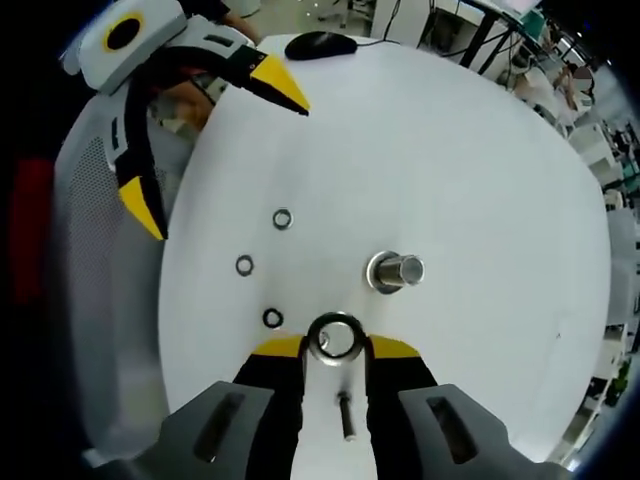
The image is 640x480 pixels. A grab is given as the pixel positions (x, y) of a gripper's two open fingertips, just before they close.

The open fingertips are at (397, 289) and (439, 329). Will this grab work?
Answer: No

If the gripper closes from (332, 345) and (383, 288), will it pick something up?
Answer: No

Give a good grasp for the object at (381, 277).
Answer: [[394, 294], [398, 248]]

